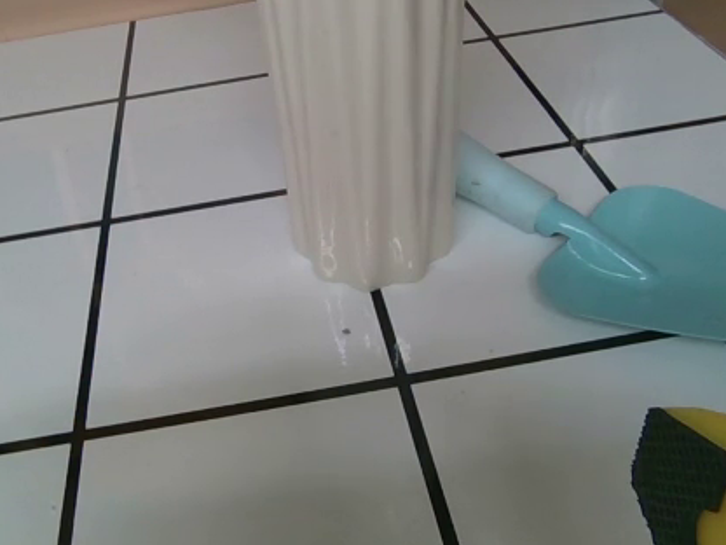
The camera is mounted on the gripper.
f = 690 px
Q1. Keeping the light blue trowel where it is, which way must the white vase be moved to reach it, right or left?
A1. right

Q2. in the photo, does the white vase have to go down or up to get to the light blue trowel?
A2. down

